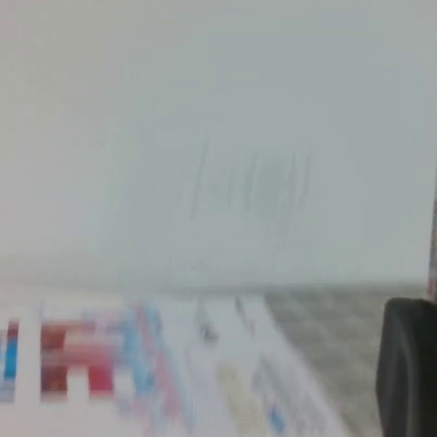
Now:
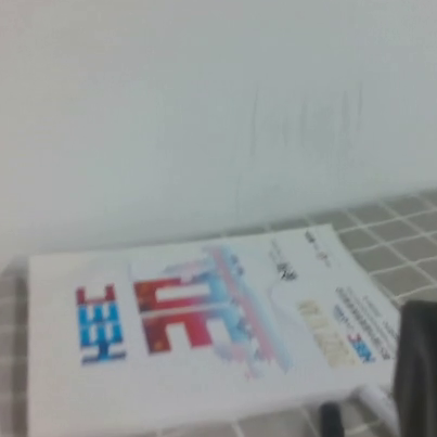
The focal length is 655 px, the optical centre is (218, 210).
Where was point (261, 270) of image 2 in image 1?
[183, 329]
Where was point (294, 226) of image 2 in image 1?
[225, 292]
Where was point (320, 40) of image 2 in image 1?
[271, 109]
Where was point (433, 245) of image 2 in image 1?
[365, 332]
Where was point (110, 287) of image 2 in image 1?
[14, 323]
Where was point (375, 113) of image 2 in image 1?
[320, 192]
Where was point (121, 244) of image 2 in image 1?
[39, 288]
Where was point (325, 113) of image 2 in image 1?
[270, 183]
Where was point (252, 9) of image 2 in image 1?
[207, 65]
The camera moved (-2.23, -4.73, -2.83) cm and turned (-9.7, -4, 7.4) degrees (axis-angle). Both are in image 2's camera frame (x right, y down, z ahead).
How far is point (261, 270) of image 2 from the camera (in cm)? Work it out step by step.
Match in image 1: (183, 329)
Lens distortion: small
Corrected for the turn = (183, 329) rotated by (9.7, 4, -7.4) degrees = (237, 218)
Disparity in y = 218 - 270 = -52 px
Pixels from centre = 218 - 210 = 8 px
Depth = (focal length * move down - pixels from centre * move ahead) / disparity = (655 * (-4.73) - 8 * (-2.83)) / (-52) = (-3098.15 - (-22.64)) / (-52) = -3075.51 / (-52) = 59.1 cm
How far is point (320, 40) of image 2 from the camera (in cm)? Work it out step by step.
Match in image 1: (271, 109)
Lens distortion: small
Corrected for the turn = (271, 109) rotated by (9.7, 4, -7.4) degrees = (299, -19)
Disparity in y = -19 - 40 = -59 px
Pixels from centre = -19 - 210 = -229 px
Depth = (focal length * move down - pixels from centre * move ahead) / disparity = (655 * (-4.73) - (-229) * (-2.83)) / (-59) = (-3098.15 - 648.07) / (-59) = -3746.22 / (-59) = 63.5 cm
